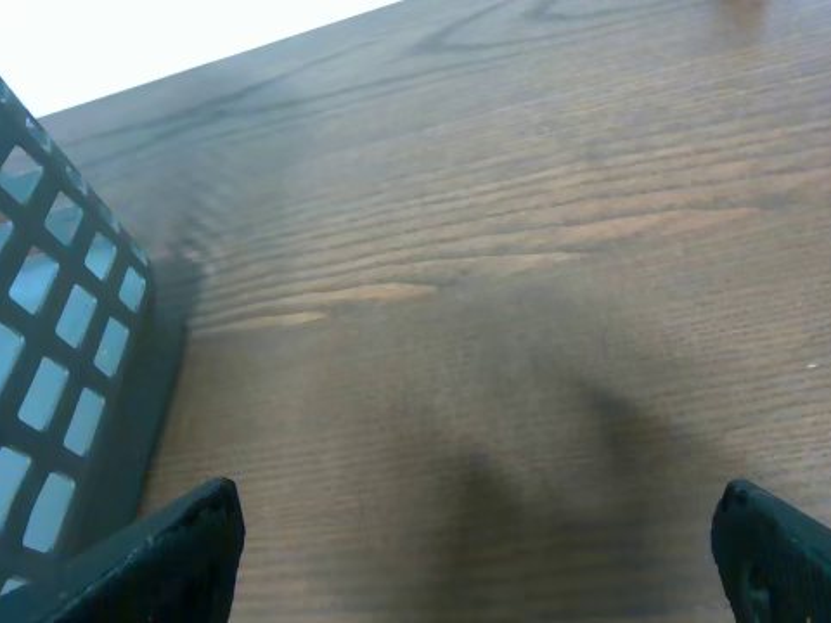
the grey basket seen at (37,421) left/right of gripper ... left
estimated depth of the grey basket seen at (37,421) ... 0.198 m
